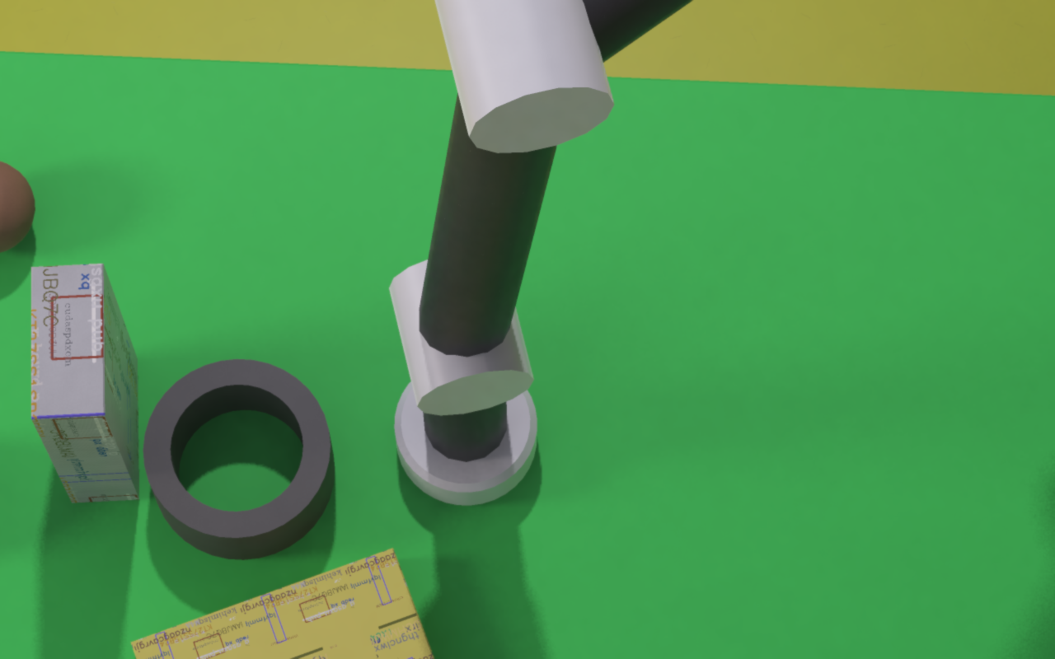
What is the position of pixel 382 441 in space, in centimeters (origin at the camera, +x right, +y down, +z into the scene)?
(-8.6, 6.6, 183.3)

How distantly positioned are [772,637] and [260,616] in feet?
0.967

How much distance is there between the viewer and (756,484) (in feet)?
5.986

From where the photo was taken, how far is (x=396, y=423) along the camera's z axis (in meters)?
1.802

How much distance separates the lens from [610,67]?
257.1 cm

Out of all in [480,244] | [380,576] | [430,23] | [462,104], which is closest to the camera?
[462,104]

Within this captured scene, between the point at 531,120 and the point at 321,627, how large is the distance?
53.5cm

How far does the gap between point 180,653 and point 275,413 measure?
157 mm

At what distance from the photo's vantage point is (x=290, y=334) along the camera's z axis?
1.854 m

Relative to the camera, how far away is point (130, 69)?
191.1 cm

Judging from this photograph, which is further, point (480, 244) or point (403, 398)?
point (403, 398)

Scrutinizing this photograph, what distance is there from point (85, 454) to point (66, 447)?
1.6cm

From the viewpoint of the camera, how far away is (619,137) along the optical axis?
1897mm

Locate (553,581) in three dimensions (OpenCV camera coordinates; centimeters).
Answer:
(1.5, 14.6, 180.5)

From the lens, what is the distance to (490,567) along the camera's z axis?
71.16 inches

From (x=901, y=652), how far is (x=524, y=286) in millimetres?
312

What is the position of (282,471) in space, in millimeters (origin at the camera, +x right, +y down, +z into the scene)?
(-144, 83, 1826)

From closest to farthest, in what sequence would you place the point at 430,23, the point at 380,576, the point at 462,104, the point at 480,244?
the point at 462,104 → the point at 480,244 → the point at 380,576 → the point at 430,23

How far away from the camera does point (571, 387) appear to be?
6.050 ft

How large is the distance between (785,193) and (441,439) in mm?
278

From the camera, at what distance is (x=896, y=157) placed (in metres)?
1.893

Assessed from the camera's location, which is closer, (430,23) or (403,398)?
(403,398)
